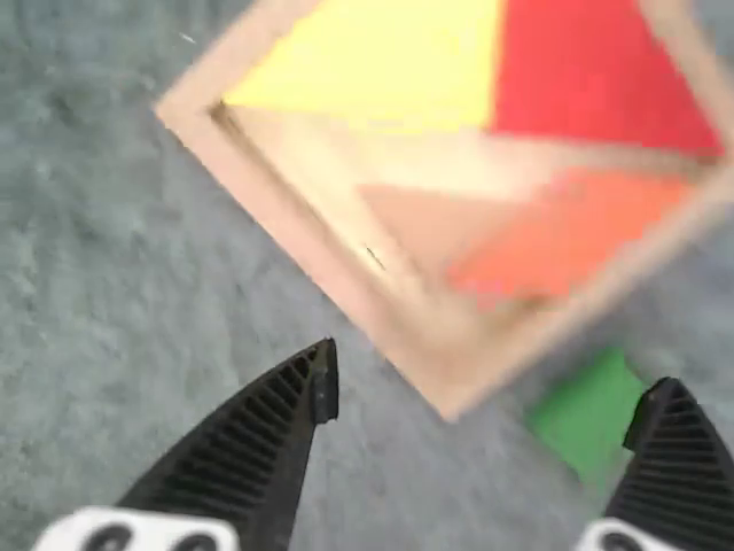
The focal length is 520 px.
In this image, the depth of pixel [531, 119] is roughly 0.14 metres.
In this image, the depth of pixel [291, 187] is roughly 0.15 metres.
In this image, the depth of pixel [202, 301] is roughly 0.16 metres.
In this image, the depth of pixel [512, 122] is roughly 0.14 metres.
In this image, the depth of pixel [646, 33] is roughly 0.14 metres.
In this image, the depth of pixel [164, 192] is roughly 0.15 metres.
